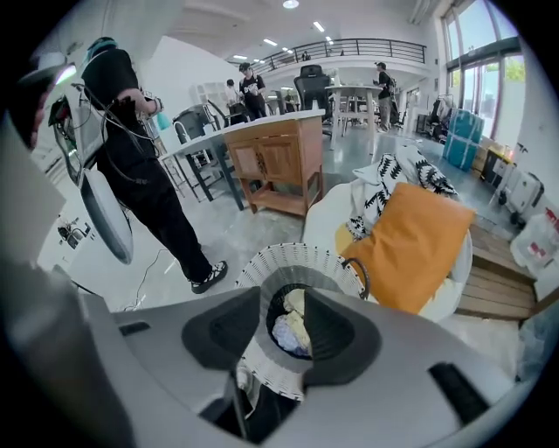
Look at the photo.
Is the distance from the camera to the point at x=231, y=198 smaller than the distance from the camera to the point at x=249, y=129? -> no
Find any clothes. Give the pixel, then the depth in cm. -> x=293, y=329, 49.0 cm
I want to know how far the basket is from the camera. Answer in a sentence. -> Relative to the camera, the basket sits at a depth of 53.3 cm.
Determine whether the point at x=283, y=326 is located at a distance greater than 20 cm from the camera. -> yes
